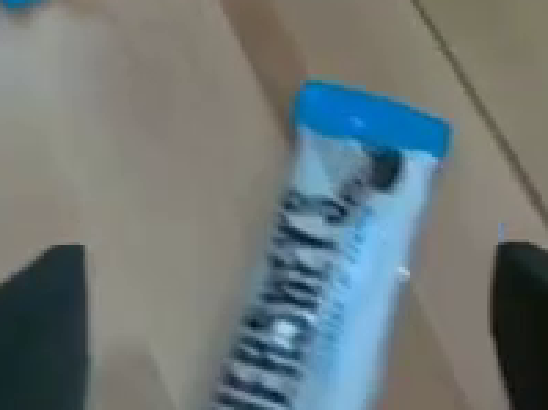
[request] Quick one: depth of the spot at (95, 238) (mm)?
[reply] 194 millimetres
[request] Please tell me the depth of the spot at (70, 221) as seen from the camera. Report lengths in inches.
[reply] 7.7 inches
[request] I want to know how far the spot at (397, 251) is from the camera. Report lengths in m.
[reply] 0.189 metres
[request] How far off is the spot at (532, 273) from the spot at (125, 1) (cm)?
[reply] 14.8 centimetres
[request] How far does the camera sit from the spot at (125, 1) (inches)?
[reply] 8.7 inches
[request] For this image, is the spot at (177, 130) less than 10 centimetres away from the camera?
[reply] no
